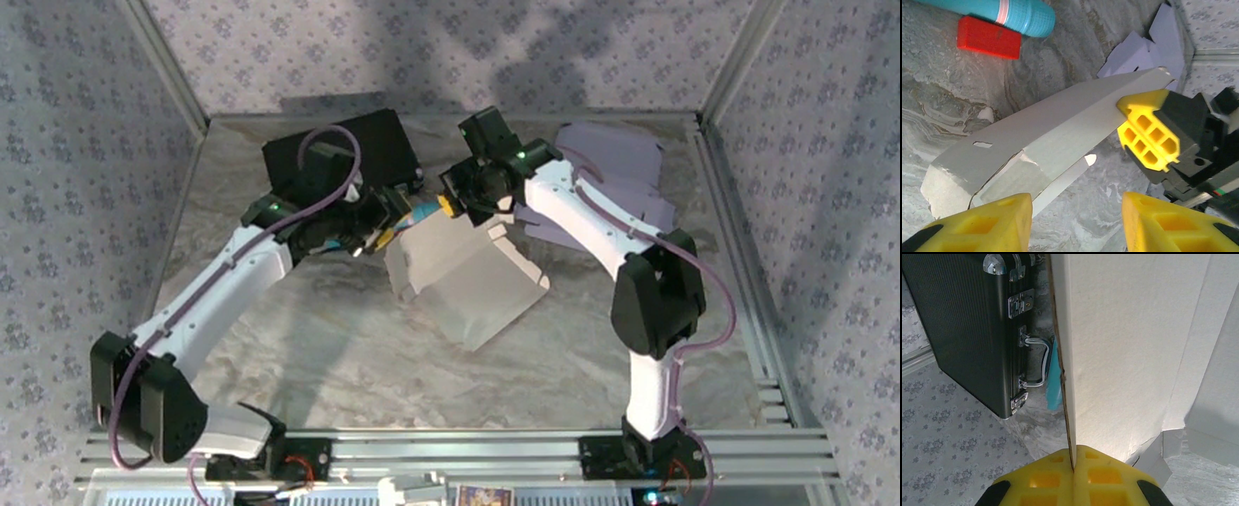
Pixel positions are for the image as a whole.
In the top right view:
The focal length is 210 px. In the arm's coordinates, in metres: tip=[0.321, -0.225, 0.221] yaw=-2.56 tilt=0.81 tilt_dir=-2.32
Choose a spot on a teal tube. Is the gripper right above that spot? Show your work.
Teal tube: pixel (1007, 13)
Going straight down, the gripper lands at: (1032, 176)
Offset right in the picture ≈ 0.061 m, after correcting for the viewing angle (in raw pixels, the point is left of the landing spot)
Offset up in the picture ≈ 0.115 m
Picture right, in the arm's axes = (cos(yaw), sin(yaw)) = (cos(-2.56), sin(-2.56)) = (-0.836, -0.549)
Picture up, in the arm's axes = (-sin(yaw), cos(yaw)) = (0.549, -0.836)
Move = offset right · picture right + offset up · picture up = 0.061 · (-0.836, -0.549) + 0.115 · (0.549, -0.836) = (0.012, -0.130) m
New position = tip + move = (0.321, -0.225) + (0.012, -0.130) = (0.333, -0.355) m
Length of the move = √(0.012² + (-0.130)²) = 0.131 m
Lined up (within 0.02 m)? 0.131 ≥ 0.02, so no
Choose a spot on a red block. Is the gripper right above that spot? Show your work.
Red block: pixel (988, 38)
Going straight down, the gripper lands at: (1032, 176)
Offset right in the picture ≈ 0.043 m, after correcting for the viewing angle (in raw pixels, the point is left of the landing spot)
Offset up in the picture ≈ 0.091 m
Picture right, in the arm's axes = (cos(yaw), sin(yaw)) = (cos(-2.56), sin(-2.56)) = (-0.836, -0.549)
Picture up, in the arm's axes = (-sin(yaw), cos(yaw)) = (0.549, -0.836)
Move = offset right · picture right + offset up · picture up = 0.043 · (-0.836, -0.549) + 0.091 · (0.549, -0.836) = (0.014, -0.100) m
New position = tip + move = (0.321, -0.225) + (0.014, -0.100) = (0.335, -0.325) m
Length of the move = √(0.014² + (-0.100)²) = 0.101 m
Lined up (within 0.02 m)? 0.101 ≥ 0.02, so no
